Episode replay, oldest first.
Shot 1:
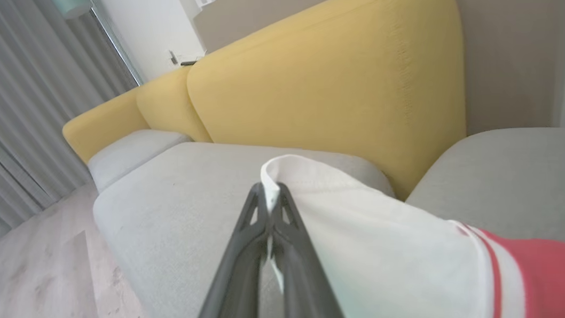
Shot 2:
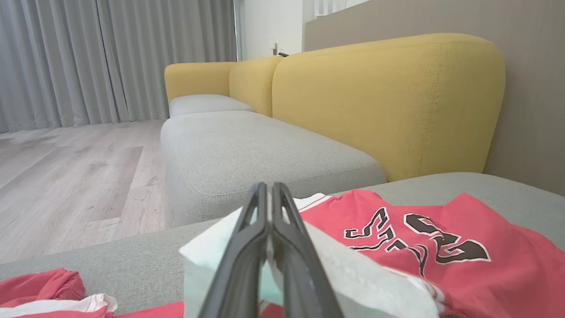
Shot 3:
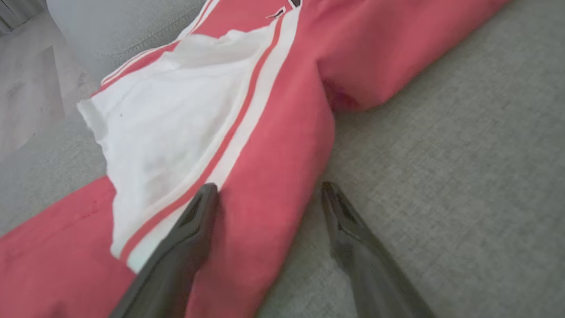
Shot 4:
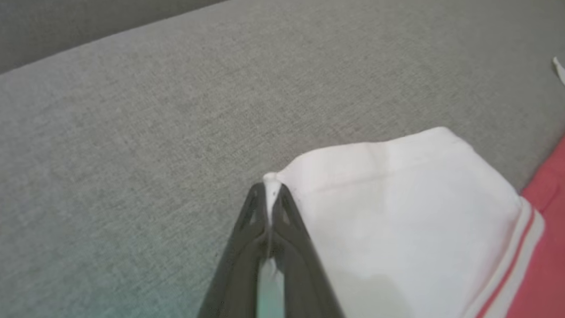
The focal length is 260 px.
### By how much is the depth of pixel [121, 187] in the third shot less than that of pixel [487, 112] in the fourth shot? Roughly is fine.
0.08 m

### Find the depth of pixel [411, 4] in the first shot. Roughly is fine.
0.51 m

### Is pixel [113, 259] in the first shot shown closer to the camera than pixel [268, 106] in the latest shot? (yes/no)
no

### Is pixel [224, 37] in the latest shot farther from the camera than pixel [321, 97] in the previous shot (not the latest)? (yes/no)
yes

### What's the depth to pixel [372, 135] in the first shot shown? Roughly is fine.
0.64 m

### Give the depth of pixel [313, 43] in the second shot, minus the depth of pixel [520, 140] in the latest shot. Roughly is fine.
1.52 m

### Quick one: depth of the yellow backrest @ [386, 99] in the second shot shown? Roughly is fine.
0.78 m

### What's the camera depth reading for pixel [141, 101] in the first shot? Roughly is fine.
2.00 m

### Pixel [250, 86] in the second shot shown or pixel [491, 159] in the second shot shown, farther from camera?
pixel [250, 86] in the second shot shown

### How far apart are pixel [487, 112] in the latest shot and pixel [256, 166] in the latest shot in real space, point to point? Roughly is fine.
0.18 m

